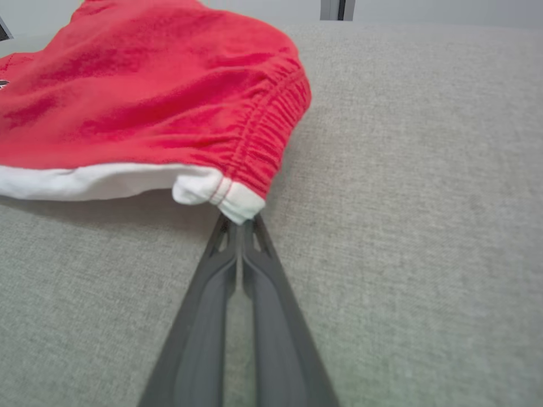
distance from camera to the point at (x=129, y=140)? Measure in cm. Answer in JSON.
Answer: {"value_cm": 12.2}
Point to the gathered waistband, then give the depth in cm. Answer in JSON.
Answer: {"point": [272, 130], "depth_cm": 11.0}
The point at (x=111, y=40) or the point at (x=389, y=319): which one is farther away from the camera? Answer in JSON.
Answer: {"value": "point at (x=111, y=40)"}
